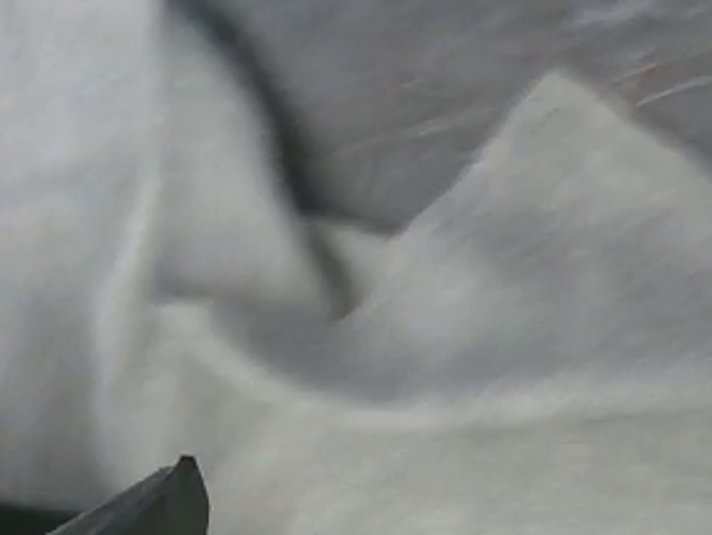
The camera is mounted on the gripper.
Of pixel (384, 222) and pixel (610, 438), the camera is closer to pixel (610, 438).
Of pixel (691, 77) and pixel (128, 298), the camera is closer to pixel (691, 77).
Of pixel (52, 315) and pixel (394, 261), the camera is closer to pixel (394, 261).
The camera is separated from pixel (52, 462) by 41 cm.
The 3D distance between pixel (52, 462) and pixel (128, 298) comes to 8 cm.
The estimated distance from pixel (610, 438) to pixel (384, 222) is 11 cm.
